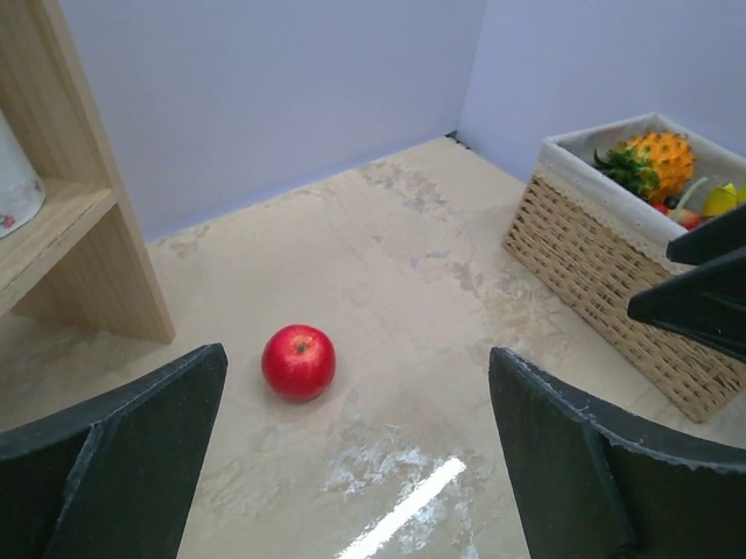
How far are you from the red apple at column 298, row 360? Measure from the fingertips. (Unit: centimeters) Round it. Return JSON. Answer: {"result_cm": 31}
